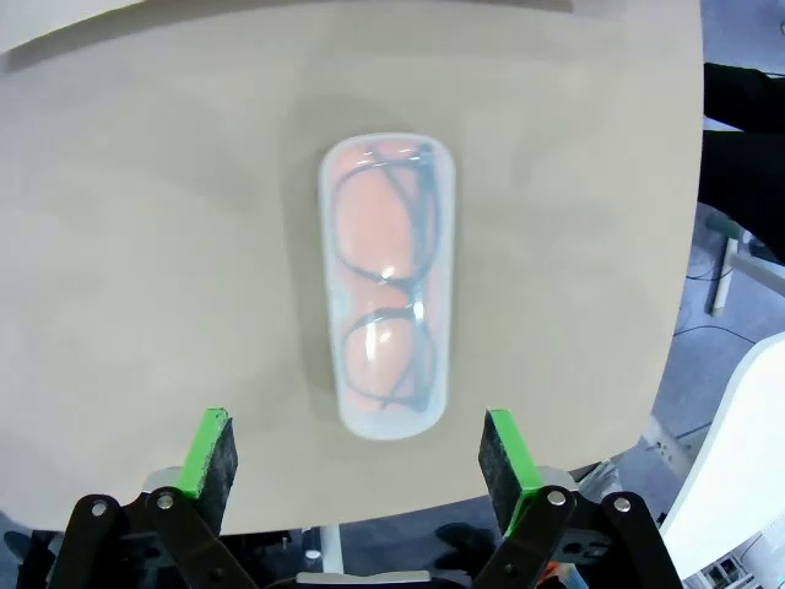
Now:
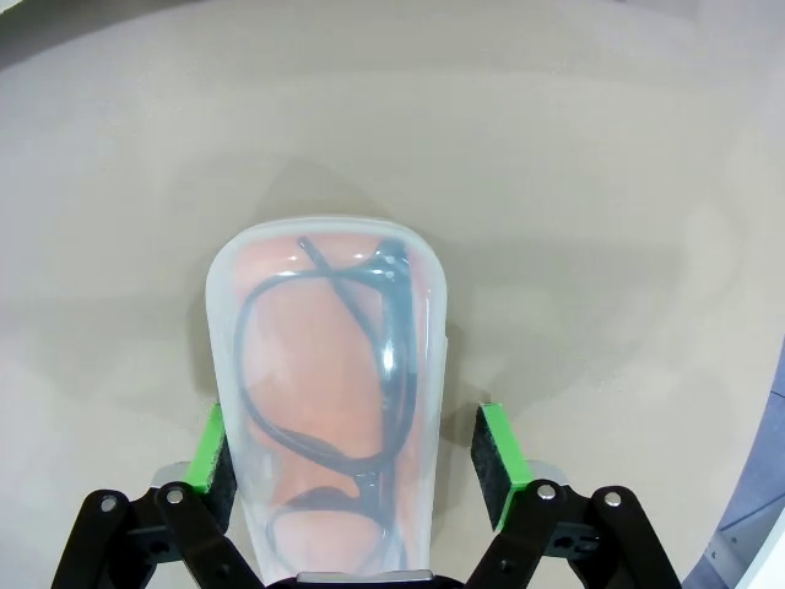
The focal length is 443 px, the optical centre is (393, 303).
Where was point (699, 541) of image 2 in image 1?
[645, 400]
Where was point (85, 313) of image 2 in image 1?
[219, 199]
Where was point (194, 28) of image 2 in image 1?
[311, 19]
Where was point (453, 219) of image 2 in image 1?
[463, 140]
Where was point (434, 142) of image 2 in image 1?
[453, 96]
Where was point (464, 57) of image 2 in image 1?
[471, 48]
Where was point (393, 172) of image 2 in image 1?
[430, 112]
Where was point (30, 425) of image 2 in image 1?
[146, 296]
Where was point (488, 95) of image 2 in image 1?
[484, 70]
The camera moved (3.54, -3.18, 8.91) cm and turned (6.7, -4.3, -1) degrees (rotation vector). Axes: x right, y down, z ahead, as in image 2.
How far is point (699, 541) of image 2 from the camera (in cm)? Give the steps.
In image 1: (645, 400)
Lens distortion: too large to triangulate
Depth by eye ≈ 20.5 cm
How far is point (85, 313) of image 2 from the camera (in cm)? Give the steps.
In image 1: (219, 199)
Lens distortion: too large to triangulate
Depth by eye ≈ 12.5 cm
